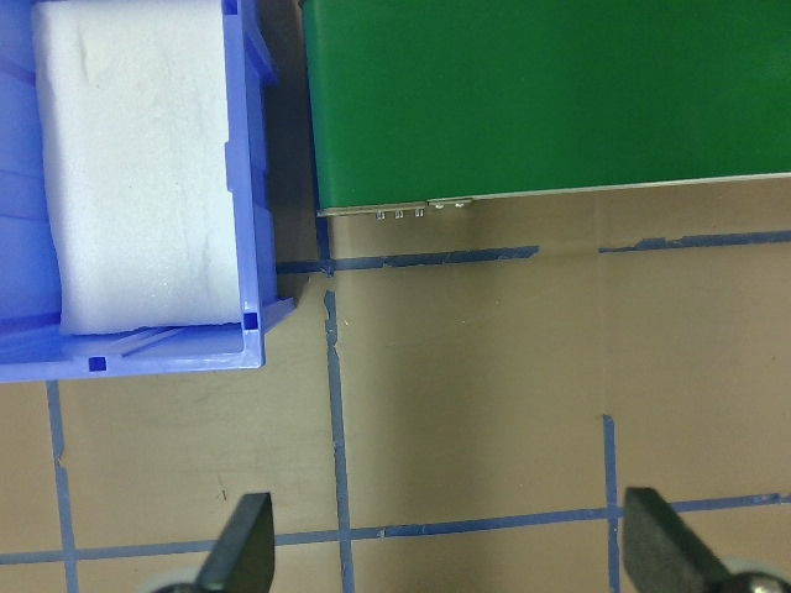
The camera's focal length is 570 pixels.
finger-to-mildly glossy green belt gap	0.326 metres
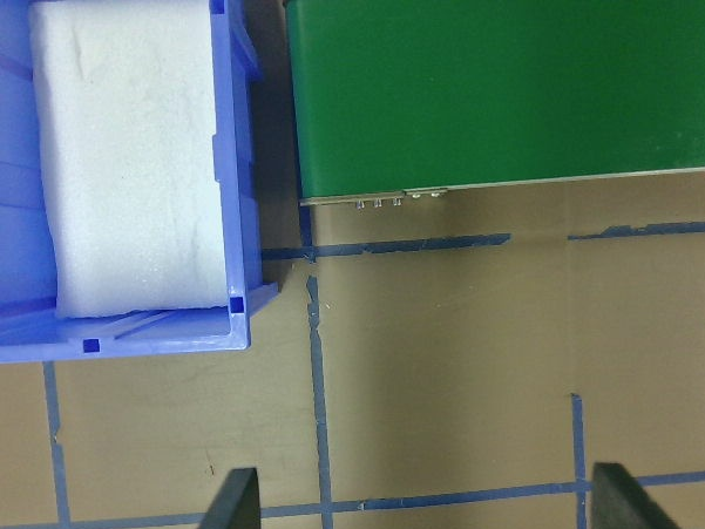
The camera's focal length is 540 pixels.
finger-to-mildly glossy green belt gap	0.328 metres
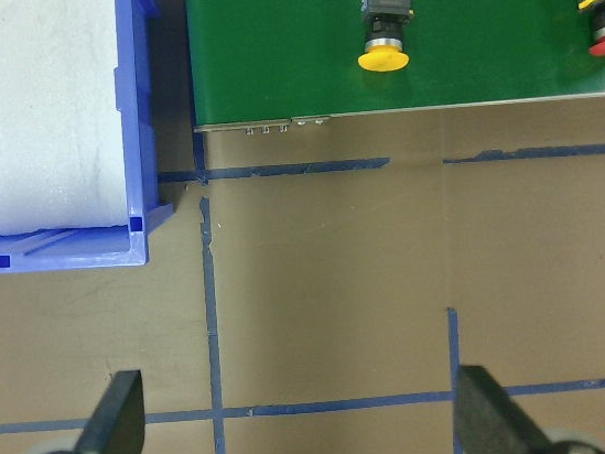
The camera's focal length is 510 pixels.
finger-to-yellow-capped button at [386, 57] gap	0.312 metres
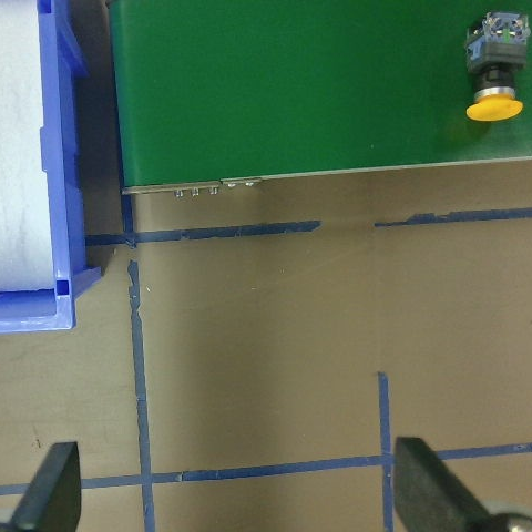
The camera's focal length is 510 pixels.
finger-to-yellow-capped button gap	0.382 metres
